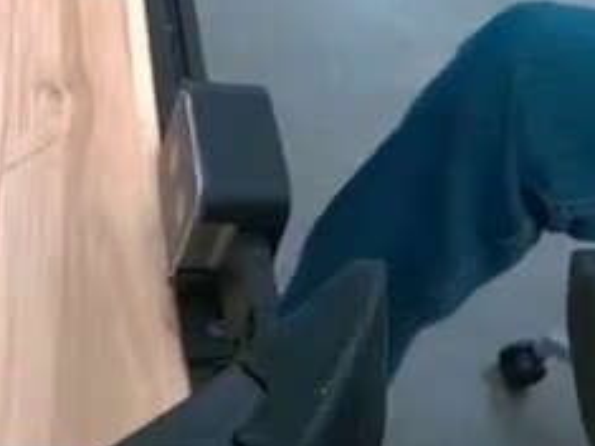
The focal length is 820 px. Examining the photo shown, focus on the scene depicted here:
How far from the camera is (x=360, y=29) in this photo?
5.022 ft

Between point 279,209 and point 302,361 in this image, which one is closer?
point 302,361

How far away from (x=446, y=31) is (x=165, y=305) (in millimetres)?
1432

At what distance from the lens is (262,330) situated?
22.2 cm

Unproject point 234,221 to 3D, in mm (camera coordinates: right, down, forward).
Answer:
(-16, -1, 223)

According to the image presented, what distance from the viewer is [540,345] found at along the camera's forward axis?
112.9cm

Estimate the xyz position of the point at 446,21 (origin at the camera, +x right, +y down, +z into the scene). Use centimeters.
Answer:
(30.4, -40.7, 161.3)

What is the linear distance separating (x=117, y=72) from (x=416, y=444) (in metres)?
0.824

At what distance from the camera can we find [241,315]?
0.756ft

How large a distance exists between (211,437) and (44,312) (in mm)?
194

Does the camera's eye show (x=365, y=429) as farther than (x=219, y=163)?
No

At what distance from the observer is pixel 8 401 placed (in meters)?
0.228

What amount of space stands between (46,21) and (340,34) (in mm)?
1237

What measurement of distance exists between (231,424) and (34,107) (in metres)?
0.248

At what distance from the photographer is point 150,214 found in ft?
0.902

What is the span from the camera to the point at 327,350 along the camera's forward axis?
7.7 centimetres

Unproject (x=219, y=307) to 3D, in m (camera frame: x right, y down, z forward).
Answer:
(-0.022, 0.024, 0.248)

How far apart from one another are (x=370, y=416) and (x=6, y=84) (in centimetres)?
24.2

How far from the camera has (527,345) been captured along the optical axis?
3.678ft

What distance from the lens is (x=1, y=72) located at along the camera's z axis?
0.298m
